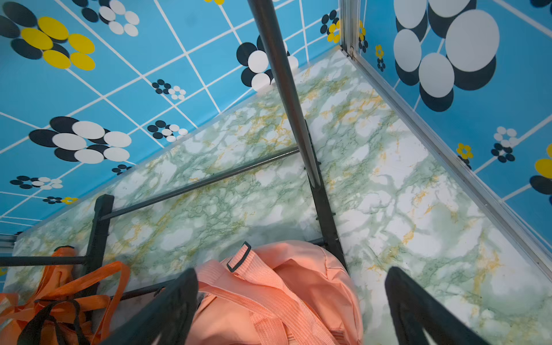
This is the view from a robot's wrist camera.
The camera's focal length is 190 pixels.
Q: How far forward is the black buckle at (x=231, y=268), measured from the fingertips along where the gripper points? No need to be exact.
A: 14 centimeters
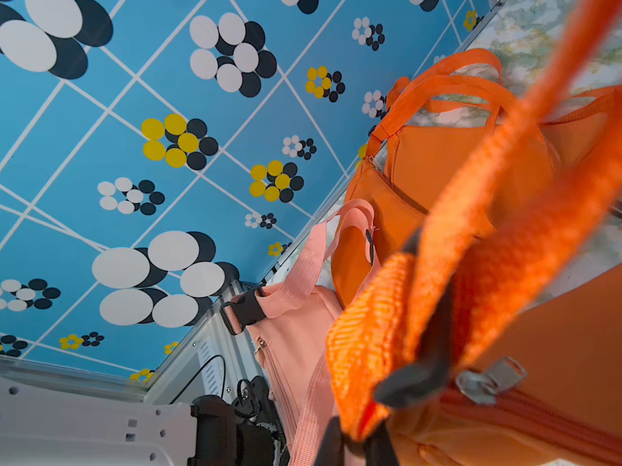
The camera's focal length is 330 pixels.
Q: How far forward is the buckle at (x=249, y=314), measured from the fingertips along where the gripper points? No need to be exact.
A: 28 centimeters
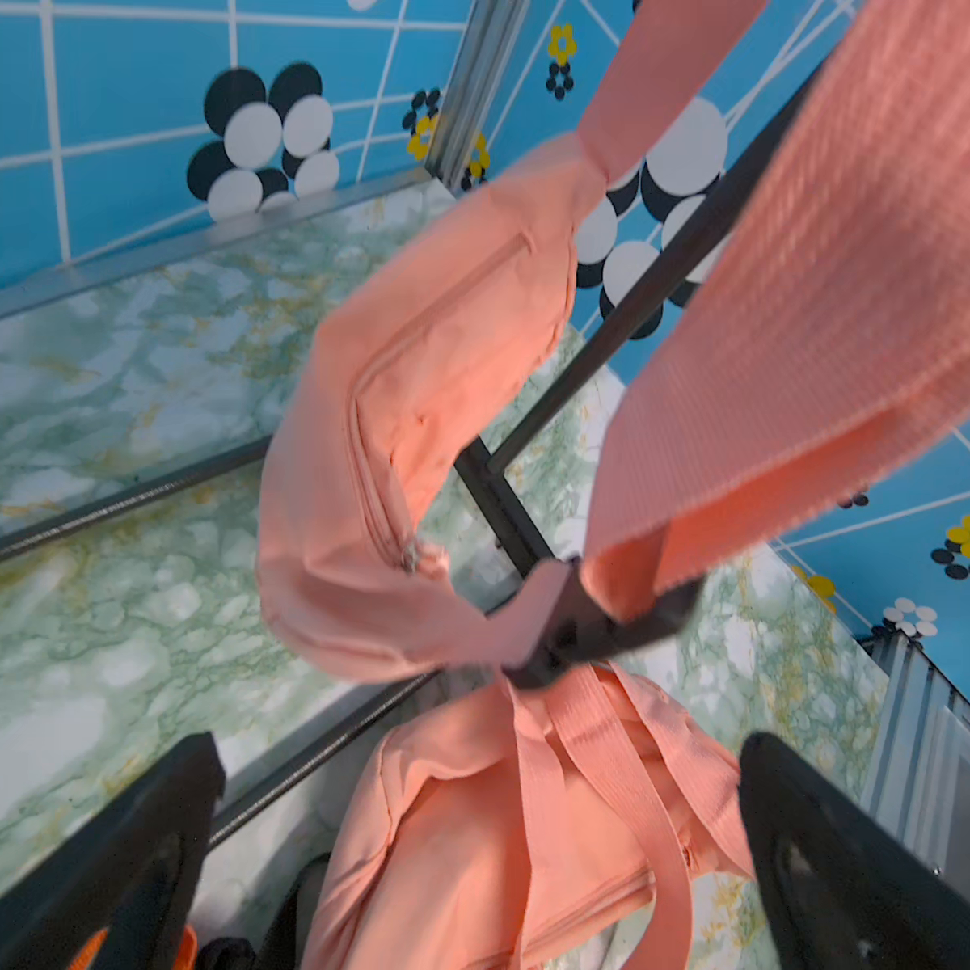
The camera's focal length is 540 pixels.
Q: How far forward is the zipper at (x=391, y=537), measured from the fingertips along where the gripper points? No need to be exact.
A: 15 centimeters
